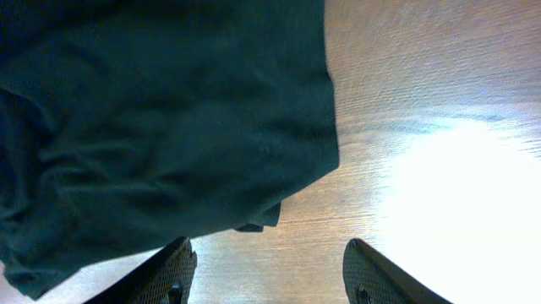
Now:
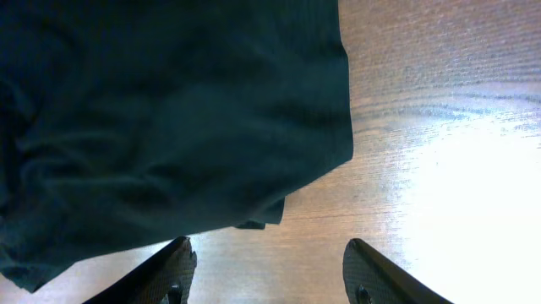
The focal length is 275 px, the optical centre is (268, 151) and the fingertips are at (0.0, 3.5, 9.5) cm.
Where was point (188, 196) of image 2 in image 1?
[195, 201]
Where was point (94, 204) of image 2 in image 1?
[105, 210]
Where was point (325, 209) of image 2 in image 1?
[316, 213]
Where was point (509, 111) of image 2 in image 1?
[467, 127]
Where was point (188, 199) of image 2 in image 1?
[194, 204]
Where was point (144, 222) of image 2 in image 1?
[152, 226]
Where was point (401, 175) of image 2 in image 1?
[382, 181]
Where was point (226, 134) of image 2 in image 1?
[231, 146]
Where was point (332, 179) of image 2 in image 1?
[322, 185]
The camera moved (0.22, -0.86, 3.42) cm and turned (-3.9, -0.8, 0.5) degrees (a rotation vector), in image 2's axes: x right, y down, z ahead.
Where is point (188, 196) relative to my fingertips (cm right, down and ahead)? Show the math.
Match in image 1: (195, 201)
Lens distortion: small
Without the rotation = (195, 201) rotated by (3.9, 0.8, -0.5) degrees = (200, 182)
Disparity in y = 182 - 196 = -14 px
Pixels from centre = 182 - 151 = 31 px
Depth = (focal length · move down - pixels from centre · move ahead) / disparity = (275 · (-0.86) - 31 · 3.42) / (-14) = (-236.5 - 106.02) / (-14) = -342.52 / (-14) = 24.5 cm
Right of the camera = (x - centre x) · depth / focal length = (188 - 268) · 24.5 / 275 = -7.1 cm
Down from the camera = (y - centre y) · depth / focal length = (196 - 151) · 24.5 / 275 = 4.0 cm
From the fingertips = (right, down, depth) - fingertips = (-7.1, 4.0, 24.5) - (0.0, 3.5, 9.5) = (-7.1, 0.5, 15.0) cm
Between the fingers? no
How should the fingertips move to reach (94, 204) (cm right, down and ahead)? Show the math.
Match in image 1: (105, 210)
Lens distortion: small, but the shift is too small to rely on once the turn is undone
Depth by eye ≈ 28.8 cm
Right of the camera ≈ -18.4 cm
Down from the camera ≈ 5.7 cm
From the fingertips = (right, down, depth) - fingertips = (-18.4, 5.7, 28.8) - (0.0, 3.5, 9.5) = (-18.4, 2.2, 19.3) cm
Between the fingers? no
